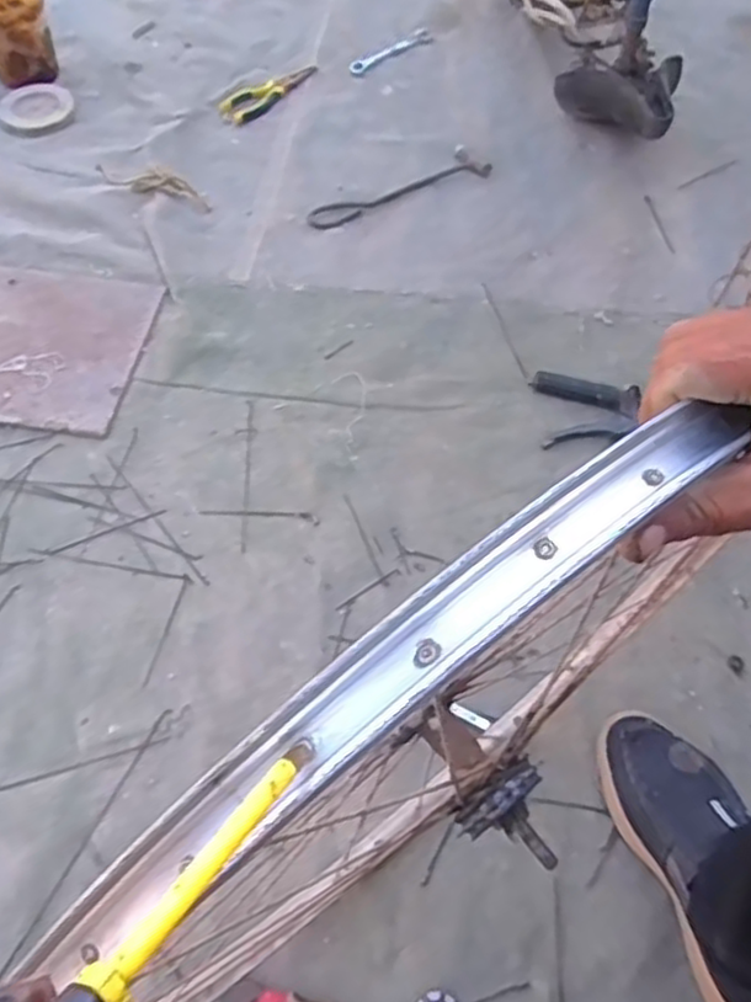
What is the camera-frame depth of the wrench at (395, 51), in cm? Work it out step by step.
Opposite edges: (349, 72), (430, 32)
Physical size across the line of sight ≈ 16.8 cm
Apparent size = √((430 − 349)² + (72 − 32)²) = 90 px
Focal length ≈ 800 px
Distance from the camera = focal length × physical size ÷ apparent size = 800 × 16.8 ÷ 90 = 149.3 cm
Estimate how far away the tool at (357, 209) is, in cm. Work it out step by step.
Opposite edges: (306, 223), (488, 163)
Physical size across the line of sight ≈ 29.9 cm
Apparent size = √((488 − 306)² + (223 − 163)²) = 192 px
Distance from the camera = focal length × physical size ÷ apparent size = 800 × 29.9 ÷ 192 = 124.6 cm
